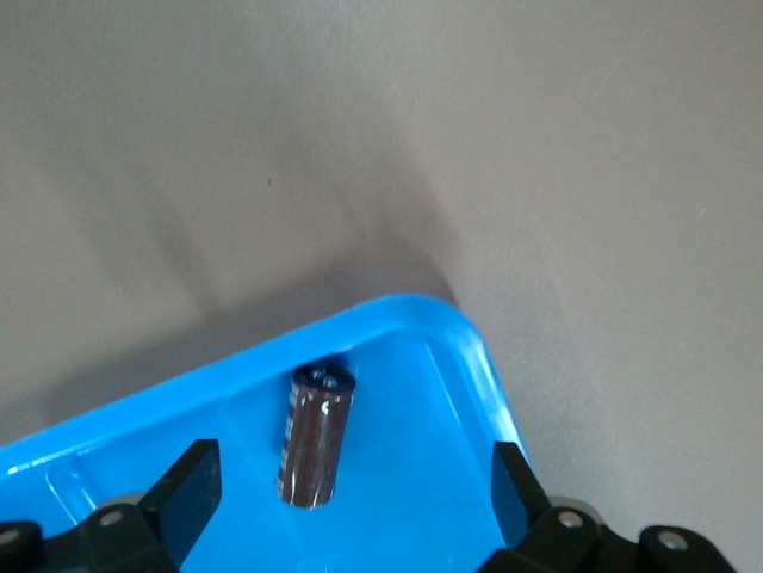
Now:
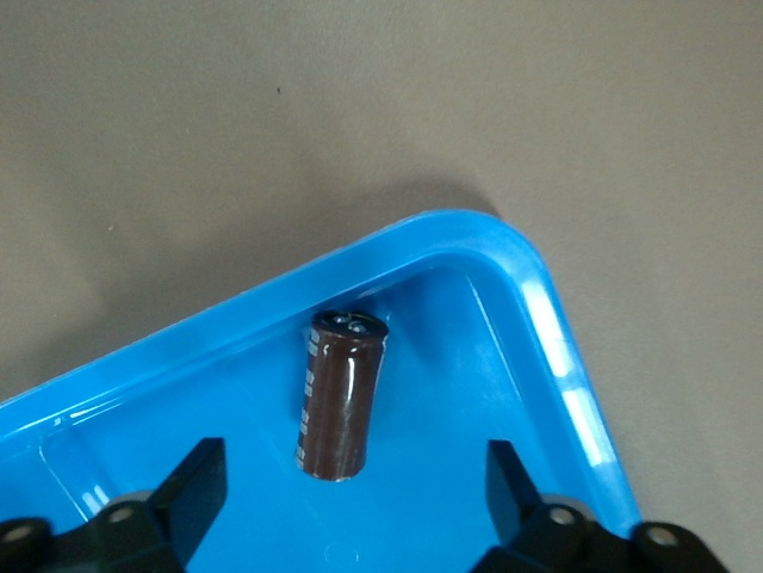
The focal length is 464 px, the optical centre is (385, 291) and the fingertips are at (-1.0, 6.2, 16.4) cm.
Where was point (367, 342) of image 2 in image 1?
[338, 395]
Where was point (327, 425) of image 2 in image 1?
[303, 463]
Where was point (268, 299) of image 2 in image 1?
[257, 360]
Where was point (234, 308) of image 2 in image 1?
[227, 366]
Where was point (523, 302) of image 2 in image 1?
[467, 371]
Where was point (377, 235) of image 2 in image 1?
[349, 311]
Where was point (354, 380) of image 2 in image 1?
[327, 426]
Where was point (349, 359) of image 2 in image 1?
[323, 410]
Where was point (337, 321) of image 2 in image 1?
[314, 376]
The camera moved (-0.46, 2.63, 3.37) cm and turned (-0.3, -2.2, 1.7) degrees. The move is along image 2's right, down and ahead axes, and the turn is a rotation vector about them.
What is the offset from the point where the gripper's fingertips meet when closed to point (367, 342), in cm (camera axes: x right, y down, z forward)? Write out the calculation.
In image 1: (338, 395)
Lens distortion: small
Corrected for the turn = (338, 395) rotated by (0.3, 2.2, -1.7) degrees = (359, 393)
Parallax in y = 393 − 342 = 51 px
Pixels from centre = 393 − 291 = 102 px
Depth = (focal length × move down − pixels from centre × move ahead) ÷ parallax = (464 × 2.63 − 102 × 3.37) ÷ 51 = (1220.32 − 343.74) ÷ 51 = 876.58 ÷ 51 = 17.2 cm
Right of the camera = (x − centre x) × depth ÷ focal length = (367 − 385) × 17.2 ÷ 464 = -0.7 cm
Down from the camera = (y − centre y) × depth ÷ focal length = (342 − 291) × 17.2 ÷ 464 = 1.9 cm
Offset = (right, down, depth) − fingertips = (-0.7, 1.9, 17.2) − (-1.0, 6.2, 16.4) = (0.3, -4.3, 0.8) cm
Between the fingers? no
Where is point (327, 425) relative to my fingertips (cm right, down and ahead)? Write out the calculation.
In image 1: (303, 463)
Lens distortion: small
Corrected for the turn = (303, 463) rotated by (0.3, 2.2, -1.7) degrees = (326, 461)
Parallax in y = 461 − 425 = 36 px
Pixels from centre = 461 − 291 = 170 px
Depth = (focal length × move down − pixels from centre × move ahead) ÷ parallax = (464 × 2.63 − 170 × 3.37) ÷ 36 = (1220.32 − 572.9) ÷ 36 = 647.42 ÷ 36 = 18.0 cm
Right of the camera = (x − centre x) × depth ÷ focal length = (327 − 385) × 18.0 ÷ 464 = -2.2 cm
Down from the camera = (y − centre y) × depth ÷ focal length = (425 − 291) × 18.0 ÷ 464 = 5.2 cm
Offset = (right, down, depth) − fingertips = (-2.2, 5.2, 18.0) − (-1.0, 6.2, 16.4) = (-1.2, -1.0, 1.6) cm
Between the fingers? no
